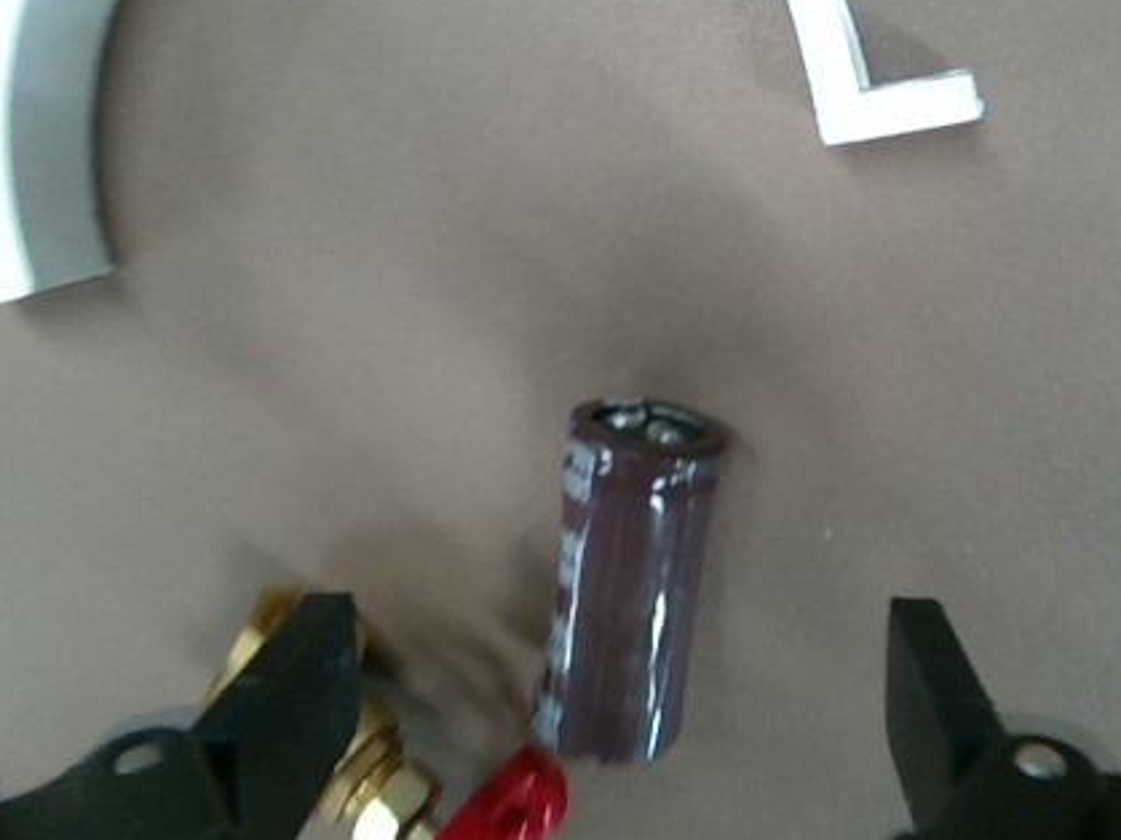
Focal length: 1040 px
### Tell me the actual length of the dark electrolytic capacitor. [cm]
approximately 6.5 centimetres

